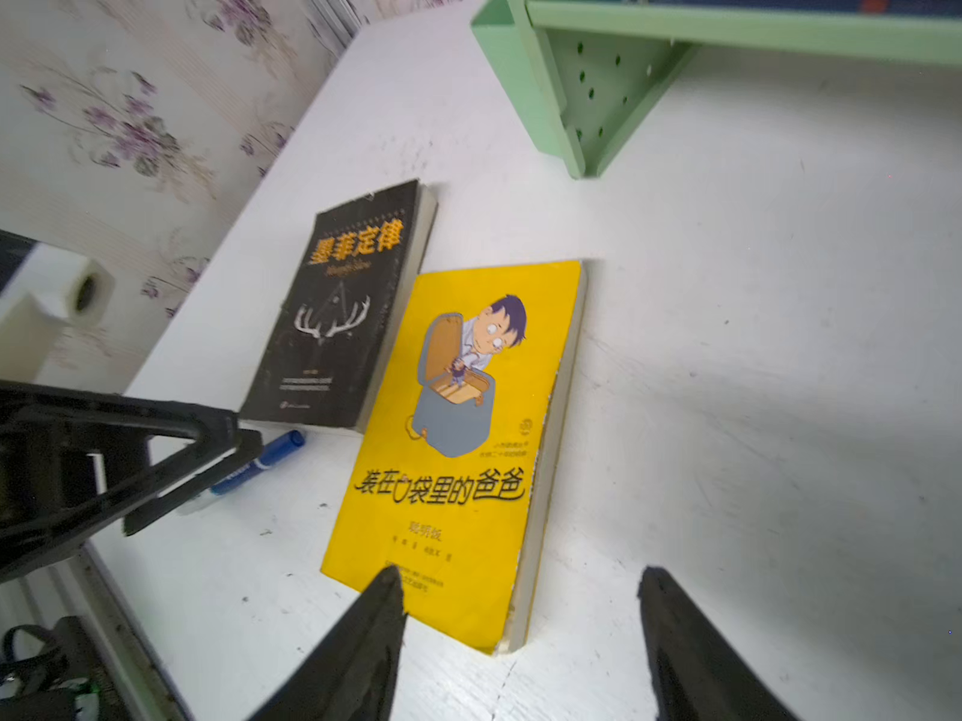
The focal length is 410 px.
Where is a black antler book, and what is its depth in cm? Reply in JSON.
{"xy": [331, 339], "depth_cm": 34.1}
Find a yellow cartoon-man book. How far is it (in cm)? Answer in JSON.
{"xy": [451, 482], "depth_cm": 24.3}
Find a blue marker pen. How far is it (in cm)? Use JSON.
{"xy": [291, 441], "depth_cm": 31.9}
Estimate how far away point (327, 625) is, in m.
0.075
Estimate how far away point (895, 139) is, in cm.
22.8
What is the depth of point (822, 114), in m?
0.254
